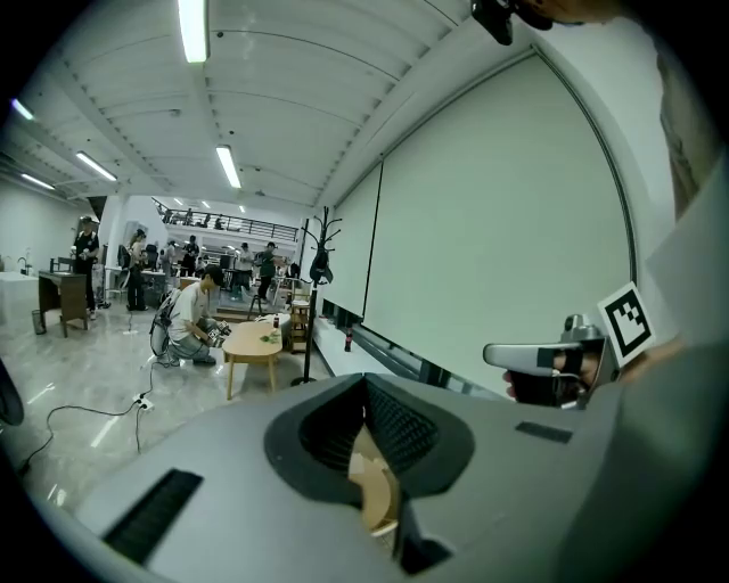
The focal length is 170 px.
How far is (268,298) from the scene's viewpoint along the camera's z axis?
4495 mm

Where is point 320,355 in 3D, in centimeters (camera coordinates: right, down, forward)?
(-62.3, 92.6, 235.4)

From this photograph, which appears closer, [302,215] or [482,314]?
[482,314]

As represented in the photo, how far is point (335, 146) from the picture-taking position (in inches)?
75.49

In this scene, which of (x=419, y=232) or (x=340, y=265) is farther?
(x=340, y=265)

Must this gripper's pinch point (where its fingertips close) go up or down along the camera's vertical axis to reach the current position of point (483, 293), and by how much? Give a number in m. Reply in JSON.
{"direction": "up", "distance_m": 0.047}

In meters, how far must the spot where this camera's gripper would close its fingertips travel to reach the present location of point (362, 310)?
1.630

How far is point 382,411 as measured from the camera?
8.3 cm

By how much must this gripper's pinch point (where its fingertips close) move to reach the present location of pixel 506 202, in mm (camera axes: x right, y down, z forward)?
(651, -470, 497)

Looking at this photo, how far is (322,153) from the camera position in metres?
2.060

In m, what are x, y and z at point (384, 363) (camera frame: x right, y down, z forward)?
(0.186, 0.653, 1.480)

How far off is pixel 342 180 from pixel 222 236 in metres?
3.848

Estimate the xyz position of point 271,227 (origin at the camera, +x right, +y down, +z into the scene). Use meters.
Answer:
(-2.669, -1.881, 4.464)

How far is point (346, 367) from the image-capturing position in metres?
1.446

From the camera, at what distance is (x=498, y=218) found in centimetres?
64.7

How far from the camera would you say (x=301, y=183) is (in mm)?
2921

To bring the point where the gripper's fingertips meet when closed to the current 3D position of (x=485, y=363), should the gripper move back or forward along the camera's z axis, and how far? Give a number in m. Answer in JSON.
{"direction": "forward", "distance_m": 0.531}

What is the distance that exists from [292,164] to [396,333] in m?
2.979

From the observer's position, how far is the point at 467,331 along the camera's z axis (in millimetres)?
752

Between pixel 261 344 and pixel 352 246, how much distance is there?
1539 mm

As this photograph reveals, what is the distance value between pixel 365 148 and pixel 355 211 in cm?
81.5

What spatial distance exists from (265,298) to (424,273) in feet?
14.745

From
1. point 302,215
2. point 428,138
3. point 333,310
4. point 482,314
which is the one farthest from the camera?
point 302,215

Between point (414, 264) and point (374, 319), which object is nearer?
point (414, 264)

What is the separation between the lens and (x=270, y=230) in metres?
4.420

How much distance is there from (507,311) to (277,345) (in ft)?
5.292

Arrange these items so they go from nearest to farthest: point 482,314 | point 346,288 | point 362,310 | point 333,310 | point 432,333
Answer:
1. point 482,314
2. point 432,333
3. point 362,310
4. point 346,288
5. point 333,310
